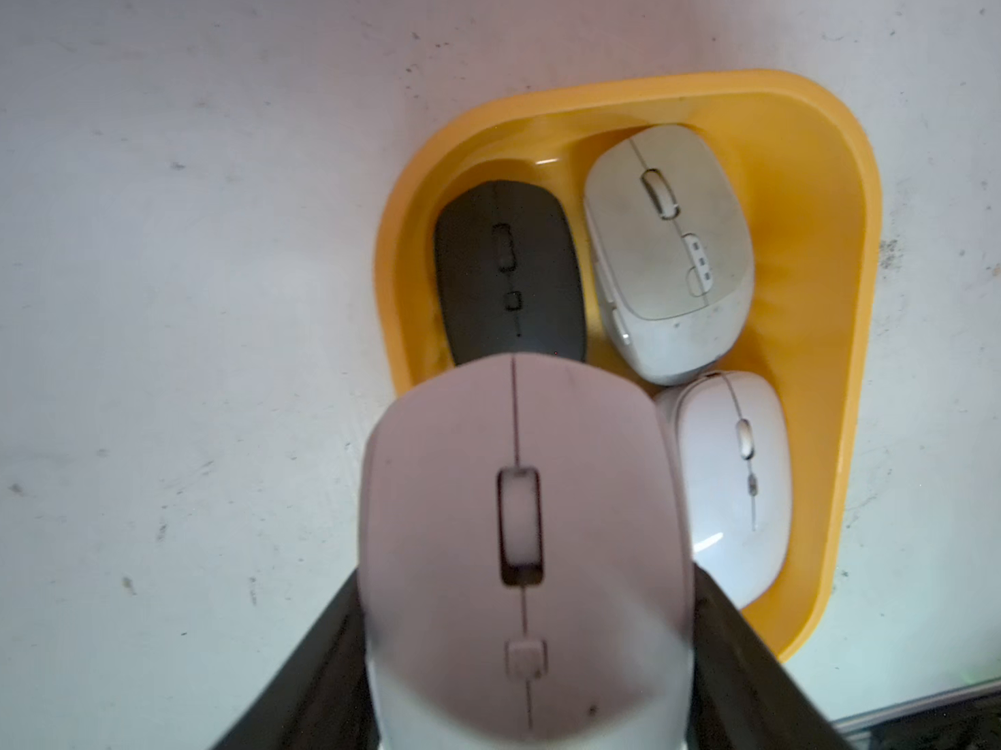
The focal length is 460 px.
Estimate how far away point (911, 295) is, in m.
0.240
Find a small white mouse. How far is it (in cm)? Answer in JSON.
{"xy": [723, 414], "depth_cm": 18.9}
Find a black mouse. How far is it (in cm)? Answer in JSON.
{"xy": [505, 252], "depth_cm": 17.6}
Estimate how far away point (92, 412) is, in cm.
19.6
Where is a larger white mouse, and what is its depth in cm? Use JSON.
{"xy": [528, 564], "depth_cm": 6.9}
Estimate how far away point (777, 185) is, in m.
0.180
